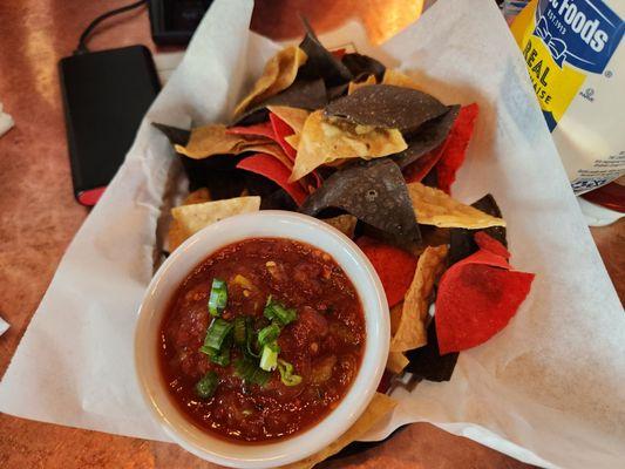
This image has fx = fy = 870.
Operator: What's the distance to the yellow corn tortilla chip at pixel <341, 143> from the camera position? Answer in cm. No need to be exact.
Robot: Maybe 44 cm.
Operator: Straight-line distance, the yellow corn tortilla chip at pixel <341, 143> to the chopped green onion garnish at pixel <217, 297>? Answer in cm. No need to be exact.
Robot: 11 cm or so.
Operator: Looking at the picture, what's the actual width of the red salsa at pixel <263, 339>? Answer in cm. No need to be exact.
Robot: Around 9 cm, I'd say.
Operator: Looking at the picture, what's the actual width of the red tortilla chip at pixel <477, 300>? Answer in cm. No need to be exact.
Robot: 5 cm or so.
